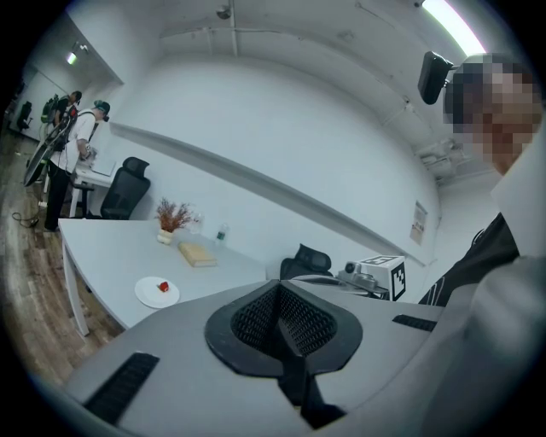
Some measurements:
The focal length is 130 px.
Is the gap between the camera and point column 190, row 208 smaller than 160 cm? Yep.
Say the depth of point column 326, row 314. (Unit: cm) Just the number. 6.0
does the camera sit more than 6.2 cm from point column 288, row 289 Yep.
